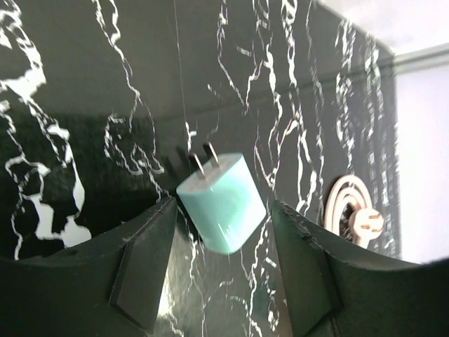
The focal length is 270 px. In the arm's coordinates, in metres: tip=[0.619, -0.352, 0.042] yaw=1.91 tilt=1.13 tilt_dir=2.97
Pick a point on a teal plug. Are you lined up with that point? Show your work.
Teal plug: at (220, 198)
Going straight down, the gripper lands at: (222, 206)
Gap right in the picture ≈ -0.004 m
Gap up in the picture ≈ 0.004 m
Picture right, in the arm's axes = (cos(yaw), sin(yaw)) = (cos(1.91), sin(1.91)) = (-0.333, 0.943)
Picture up, in the arm's axes = (-sin(yaw), cos(yaw)) = (-0.943, -0.333)
Move = gap right × picture right + gap up × picture up = -0.004 × (-0.333, 0.943) + 0.004 × (-0.943, -0.333) = (-0.002, -0.005) m
New position = tip + move = (0.619, -0.352) + (-0.002, -0.005) = (0.617, -0.357) m
Length of the move = √((-0.002)² + (-0.005)²) = 0.005 m
Lined up (within 0.02 m)? 0.005 < 0.02, so yes
